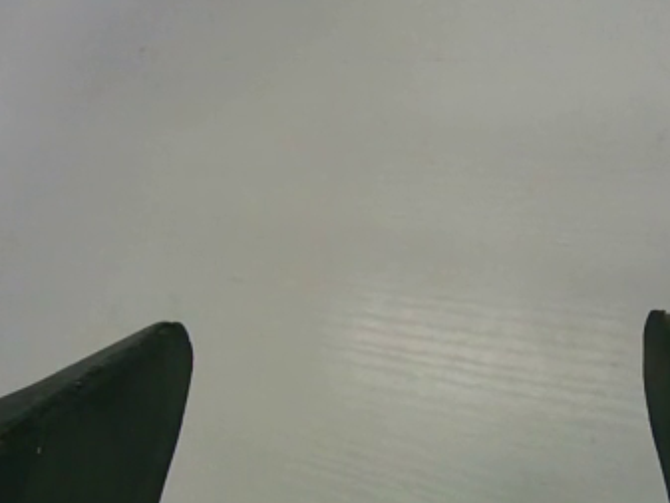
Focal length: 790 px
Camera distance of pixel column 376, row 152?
Its depth is about 0.316 meters.
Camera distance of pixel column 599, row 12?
Its depth is about 0.285 meters.
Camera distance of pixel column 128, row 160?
Its depth is about 0.380 meters.
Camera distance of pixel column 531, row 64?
Its depth is about 0.293 meters.
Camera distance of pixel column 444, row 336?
Its depth is about 0.280 meters.
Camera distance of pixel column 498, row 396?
Its depth is about 0.265 meters.
